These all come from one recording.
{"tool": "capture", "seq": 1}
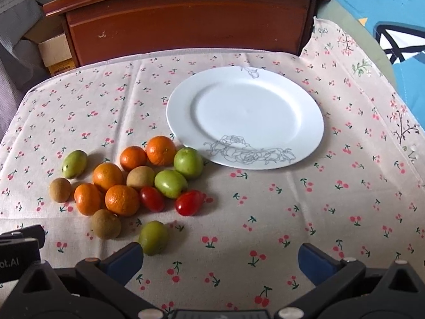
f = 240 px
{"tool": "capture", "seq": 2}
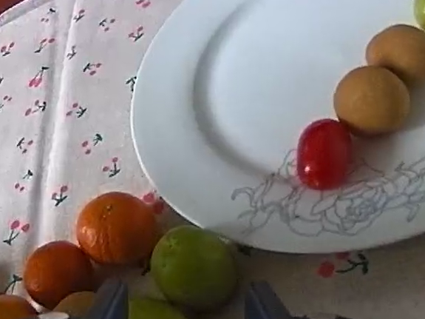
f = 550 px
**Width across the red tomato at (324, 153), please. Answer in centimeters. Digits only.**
2.1

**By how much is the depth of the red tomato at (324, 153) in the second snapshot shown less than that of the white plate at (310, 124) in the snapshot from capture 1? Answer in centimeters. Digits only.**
9.2

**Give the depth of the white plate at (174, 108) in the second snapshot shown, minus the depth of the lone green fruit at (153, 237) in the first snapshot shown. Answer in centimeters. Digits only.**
6.8

